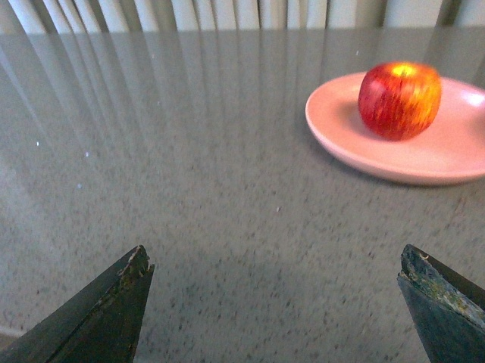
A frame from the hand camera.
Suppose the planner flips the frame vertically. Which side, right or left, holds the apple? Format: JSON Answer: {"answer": "right"}
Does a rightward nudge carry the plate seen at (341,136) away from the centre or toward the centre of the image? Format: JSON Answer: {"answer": "away from the centre"}
